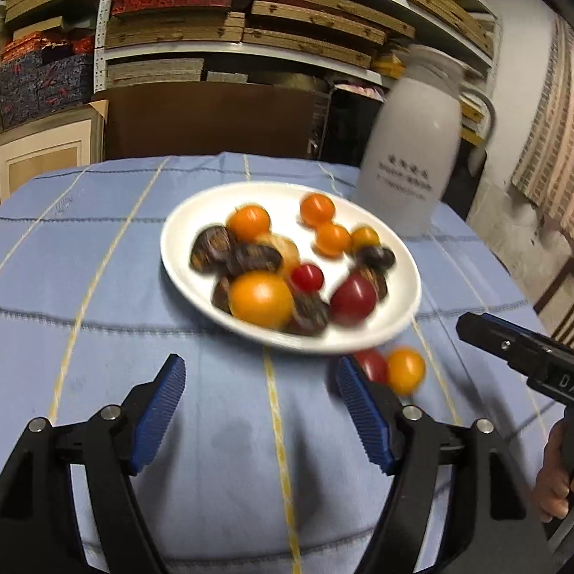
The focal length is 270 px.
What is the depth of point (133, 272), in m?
0.24
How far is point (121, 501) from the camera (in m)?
0.04
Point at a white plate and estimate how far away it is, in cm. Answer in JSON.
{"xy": [209, 208], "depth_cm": 29.9}
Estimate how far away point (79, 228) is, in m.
0.28
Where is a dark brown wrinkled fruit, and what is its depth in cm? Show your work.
Position in the image: (214, 243)
Edge pixels: (199, 272), (223, 226)
Size in pixels = sqrt((223 - 199)**2 + (272 - 226)**2) = 52 px
Real size ~ 4.6 cm
Depth = focal length * real size / size in pixels = 270 * 4.6 / 52 = 23.9 cm
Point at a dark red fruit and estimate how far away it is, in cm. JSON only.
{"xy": [354, 300], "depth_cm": 19.6}
